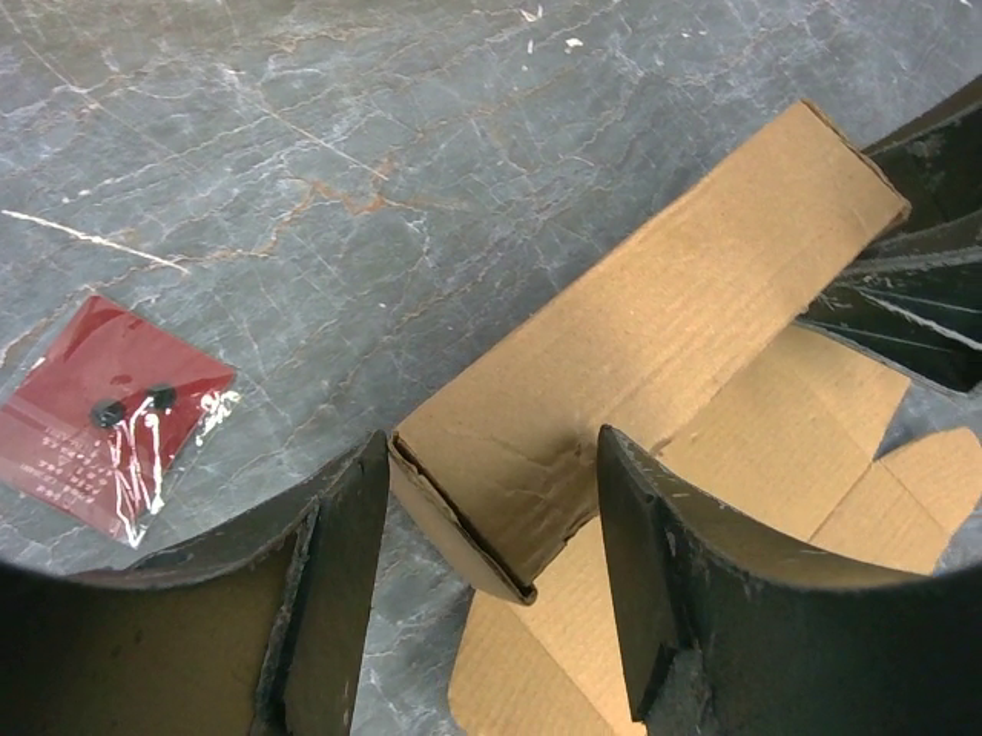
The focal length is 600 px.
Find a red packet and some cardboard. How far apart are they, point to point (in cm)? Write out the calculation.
Red packet: at (103, 413), depth ≈ 21.2 cm
Cardboard: at (642, 341), depth ≈ 16.6 cm
Gap in the image plane ≈ 18.2 cm
Depth gap = 21.2 - 16.6 = 4.6 cm
Straight-line distance = √(gap in the image plane² + depth gap²) = √(18.2² + 4.6²) = 18.8 cm
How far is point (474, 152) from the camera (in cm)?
27.1
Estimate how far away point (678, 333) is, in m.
0.169
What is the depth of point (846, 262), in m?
0.186
